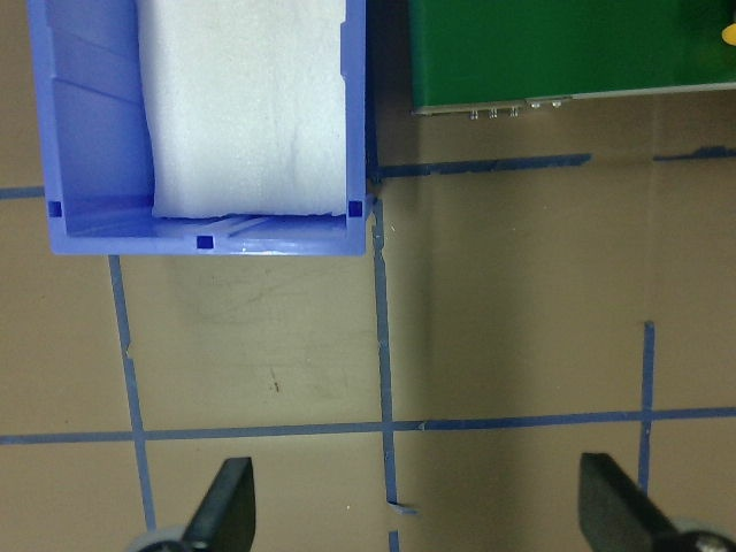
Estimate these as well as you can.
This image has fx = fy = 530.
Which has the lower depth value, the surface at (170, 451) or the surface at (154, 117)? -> The surface at (154, 117)
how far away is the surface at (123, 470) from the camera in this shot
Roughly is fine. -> 521mm
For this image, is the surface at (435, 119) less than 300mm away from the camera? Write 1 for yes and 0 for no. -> 0
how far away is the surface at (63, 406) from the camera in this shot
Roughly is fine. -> 510mm
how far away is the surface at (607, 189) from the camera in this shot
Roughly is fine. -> 459mm
